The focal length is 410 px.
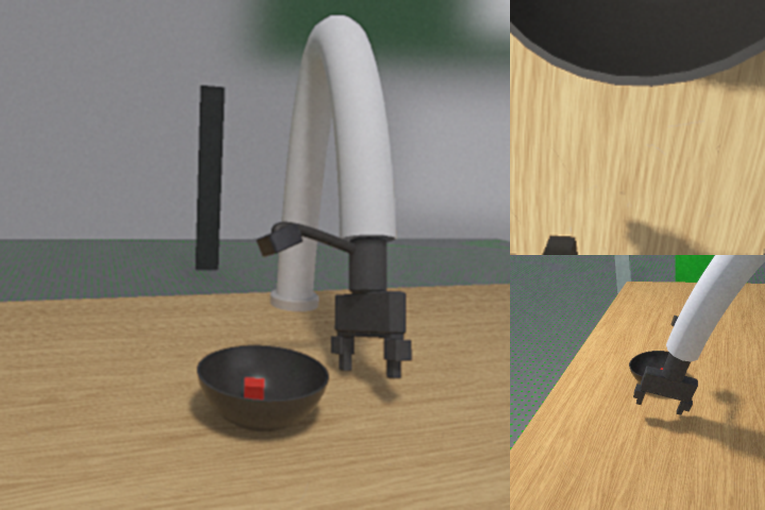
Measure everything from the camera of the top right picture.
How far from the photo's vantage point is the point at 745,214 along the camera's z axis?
0.18 meters

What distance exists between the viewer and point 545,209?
22.5 cm

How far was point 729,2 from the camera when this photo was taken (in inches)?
5.60

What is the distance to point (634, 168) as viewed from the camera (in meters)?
0.20
